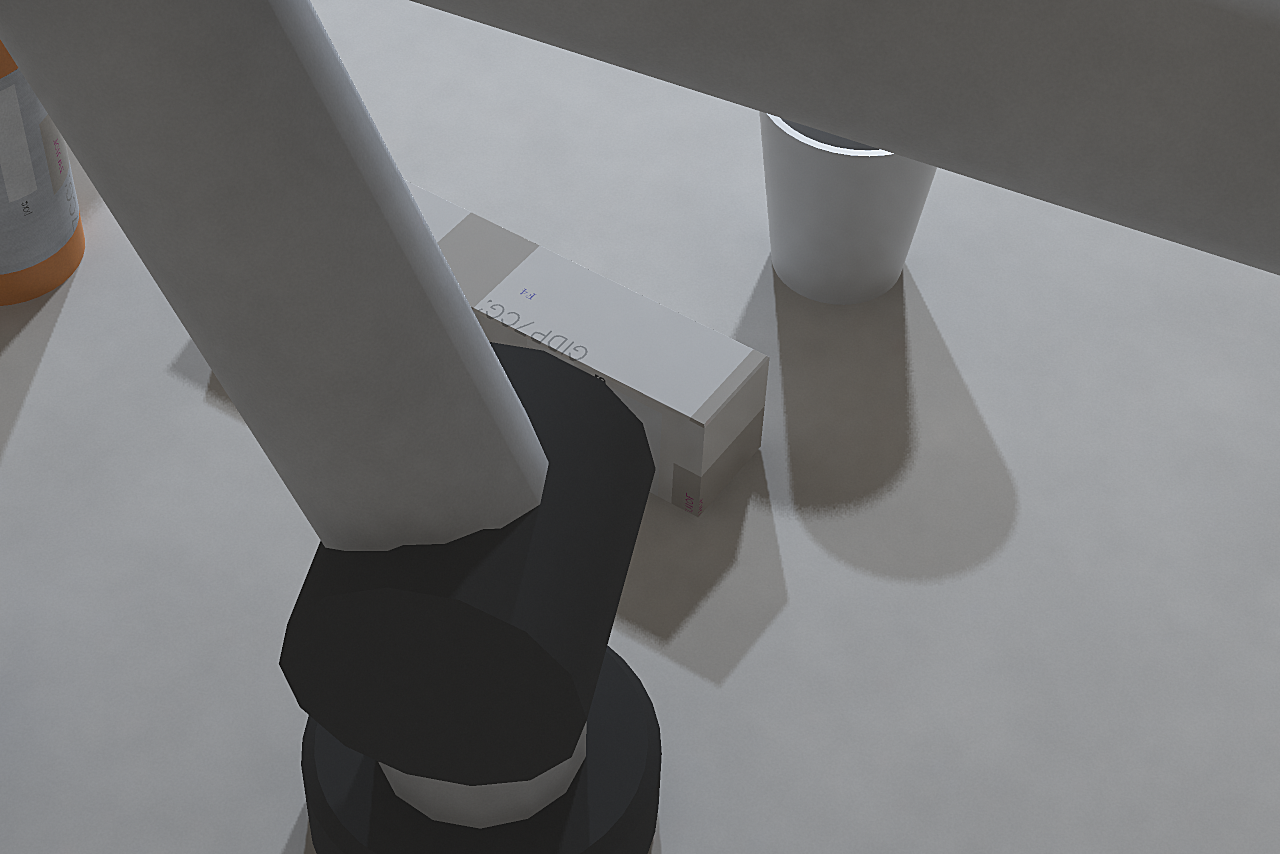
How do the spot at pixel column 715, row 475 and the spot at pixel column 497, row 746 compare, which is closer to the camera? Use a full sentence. Checking the spot at pixel column 715, row 475 against the spot at pixel column 497, row 746, the one with less depth is the spot at pixel column 497, row 746.
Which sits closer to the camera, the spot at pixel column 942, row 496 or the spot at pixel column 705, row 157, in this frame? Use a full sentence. Between the spot at pixel column 942, row 496 and the spot at pixel column 705, row 157, the one that comes first in depth is the spot at pixel column 942, row 496.
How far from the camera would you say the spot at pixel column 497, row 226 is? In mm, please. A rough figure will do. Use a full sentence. The distance between the lens and the spot at pixel column 497, row 226 is 776 millimetres.
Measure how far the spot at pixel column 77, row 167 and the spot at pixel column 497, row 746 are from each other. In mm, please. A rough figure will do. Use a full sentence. The real-world distance between the spot at pixel column 77, row 167 and the spot at pixel column 497, row 746 is approximately 384 millimetres.
